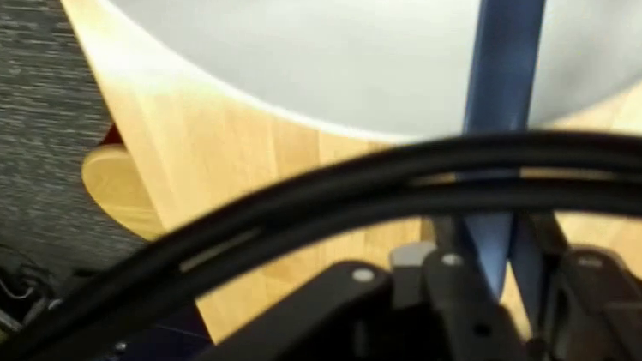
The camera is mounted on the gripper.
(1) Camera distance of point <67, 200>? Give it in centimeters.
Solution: 314.0 centimeters.
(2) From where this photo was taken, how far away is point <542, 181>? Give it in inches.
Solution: 4.7 inches.
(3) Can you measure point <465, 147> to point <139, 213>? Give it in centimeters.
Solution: 116.9 centimeters.
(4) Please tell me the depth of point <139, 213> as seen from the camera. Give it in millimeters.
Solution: 1227 millimeters.
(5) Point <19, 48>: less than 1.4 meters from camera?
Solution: No.
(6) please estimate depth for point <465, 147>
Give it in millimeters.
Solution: 120 millimeters.
